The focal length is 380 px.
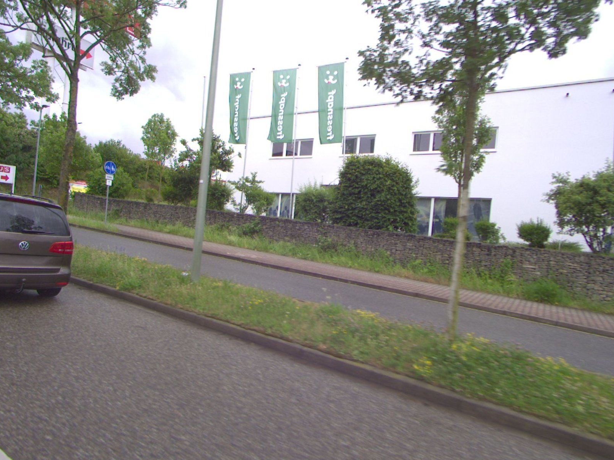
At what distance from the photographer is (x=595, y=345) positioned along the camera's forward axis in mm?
6648

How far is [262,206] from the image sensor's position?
19.5m

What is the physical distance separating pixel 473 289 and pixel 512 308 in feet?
8.32

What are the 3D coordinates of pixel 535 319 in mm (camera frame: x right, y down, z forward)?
(5009, 1876, 8189)

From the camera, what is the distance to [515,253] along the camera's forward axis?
12.2 metres

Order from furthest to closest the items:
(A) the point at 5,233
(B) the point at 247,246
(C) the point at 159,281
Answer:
(B) the point at 247,246, (C) the point at 159,281, (A) the point at 5,233

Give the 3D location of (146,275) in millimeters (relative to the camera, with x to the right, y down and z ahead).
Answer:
(-3209, 888, 7586)

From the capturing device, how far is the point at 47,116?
44947 millimetres

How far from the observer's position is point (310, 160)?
2785cm

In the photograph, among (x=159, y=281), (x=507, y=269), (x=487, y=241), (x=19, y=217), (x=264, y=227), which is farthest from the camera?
(x=264, y=227)

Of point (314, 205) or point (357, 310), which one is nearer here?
point (357, 310)

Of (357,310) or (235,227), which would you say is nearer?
(357,310)

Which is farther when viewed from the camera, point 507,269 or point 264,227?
point 264,227

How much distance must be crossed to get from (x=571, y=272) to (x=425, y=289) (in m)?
4.71

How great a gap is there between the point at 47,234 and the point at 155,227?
1584cm

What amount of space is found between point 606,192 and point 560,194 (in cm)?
199

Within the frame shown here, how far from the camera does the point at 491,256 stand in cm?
1245

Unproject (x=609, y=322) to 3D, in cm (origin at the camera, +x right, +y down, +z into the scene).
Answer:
(695, 205, 859)

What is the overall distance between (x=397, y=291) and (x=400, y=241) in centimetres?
471

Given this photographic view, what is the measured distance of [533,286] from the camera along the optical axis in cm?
1098

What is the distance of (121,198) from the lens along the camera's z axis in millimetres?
27670

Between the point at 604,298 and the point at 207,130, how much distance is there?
38.2 ft

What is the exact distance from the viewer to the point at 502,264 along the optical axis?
12220 millimetres
